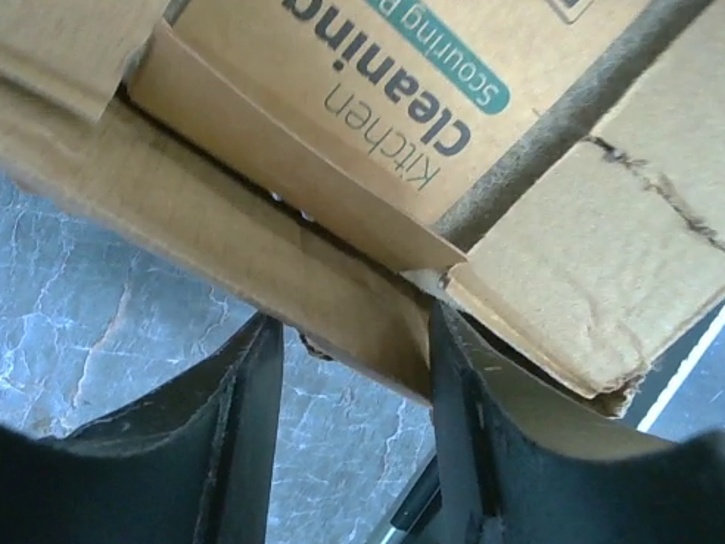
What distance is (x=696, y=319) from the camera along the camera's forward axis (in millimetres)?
147

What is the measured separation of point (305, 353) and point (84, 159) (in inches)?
7.28

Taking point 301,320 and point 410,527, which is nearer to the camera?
point 301,320

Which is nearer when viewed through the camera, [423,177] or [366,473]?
[423,177]

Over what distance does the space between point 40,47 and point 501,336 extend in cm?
11.7

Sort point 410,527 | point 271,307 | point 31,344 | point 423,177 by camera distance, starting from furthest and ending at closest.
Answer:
point 410,527
point 31,344
point 423,177
point 271,307

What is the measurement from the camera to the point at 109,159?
0.102m

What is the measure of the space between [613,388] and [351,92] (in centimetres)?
10.4

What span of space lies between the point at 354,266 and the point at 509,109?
52 millimetres

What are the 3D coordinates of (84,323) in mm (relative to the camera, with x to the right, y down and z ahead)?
(-114, 21, 237)

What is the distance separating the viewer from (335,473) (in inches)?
12.09

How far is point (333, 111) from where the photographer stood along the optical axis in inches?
4.89

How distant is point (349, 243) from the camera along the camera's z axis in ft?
0.480

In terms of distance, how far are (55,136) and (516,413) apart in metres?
0.085

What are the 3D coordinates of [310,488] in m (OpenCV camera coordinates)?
(-0.027, 0.112, 0.305)

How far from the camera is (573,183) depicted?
0.446ft

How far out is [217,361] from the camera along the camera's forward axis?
10.4cm

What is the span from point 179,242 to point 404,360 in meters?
0.058

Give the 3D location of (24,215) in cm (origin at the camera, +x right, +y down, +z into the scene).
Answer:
(-12.7, -2.1, 21.5)

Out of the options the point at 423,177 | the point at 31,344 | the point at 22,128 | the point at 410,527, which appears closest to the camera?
the point at 22,128

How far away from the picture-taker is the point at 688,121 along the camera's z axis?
0.129 meters

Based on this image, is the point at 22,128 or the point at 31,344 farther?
the point at 31,344

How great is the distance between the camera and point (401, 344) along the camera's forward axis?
13.8 centimetres
